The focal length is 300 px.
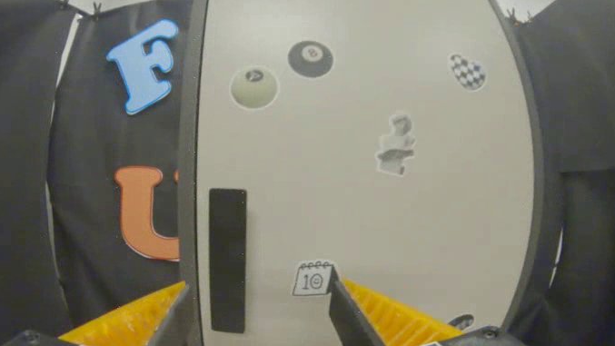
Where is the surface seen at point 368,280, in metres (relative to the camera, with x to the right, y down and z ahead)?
(0.058, 0.108, 0.248)

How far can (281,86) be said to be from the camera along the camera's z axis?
256 mm

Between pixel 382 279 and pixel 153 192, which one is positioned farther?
pixel 153 192

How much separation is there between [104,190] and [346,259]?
955 mm

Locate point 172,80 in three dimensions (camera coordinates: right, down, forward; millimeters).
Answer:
(-442, -364, 881)

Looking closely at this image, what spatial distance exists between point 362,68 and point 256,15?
12.3cm

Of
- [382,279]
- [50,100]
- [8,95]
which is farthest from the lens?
[50,100]

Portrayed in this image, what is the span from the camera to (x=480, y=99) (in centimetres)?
25.6

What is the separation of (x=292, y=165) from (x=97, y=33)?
129.2 cm

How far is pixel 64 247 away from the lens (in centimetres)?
81.8

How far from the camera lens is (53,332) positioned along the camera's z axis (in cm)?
68.0

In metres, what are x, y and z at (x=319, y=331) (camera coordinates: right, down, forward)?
(0.018, 0.169, 0.244)

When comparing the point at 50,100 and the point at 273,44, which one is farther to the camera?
the point at 50,100

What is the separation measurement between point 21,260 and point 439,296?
1218 millimetres

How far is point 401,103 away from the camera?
255mm

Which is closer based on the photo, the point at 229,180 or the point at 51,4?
the point at 229,180

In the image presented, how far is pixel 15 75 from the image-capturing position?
0.622 metres

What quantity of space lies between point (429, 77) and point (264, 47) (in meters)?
0.160

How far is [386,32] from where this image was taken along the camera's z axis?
258 millimetres

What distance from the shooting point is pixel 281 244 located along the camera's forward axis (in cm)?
24.9

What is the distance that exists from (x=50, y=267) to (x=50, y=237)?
0.457ft

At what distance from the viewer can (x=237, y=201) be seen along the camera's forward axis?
25.0 centimetres

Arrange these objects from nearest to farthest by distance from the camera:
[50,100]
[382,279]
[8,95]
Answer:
[382,279] → [8,95] → [50,100]
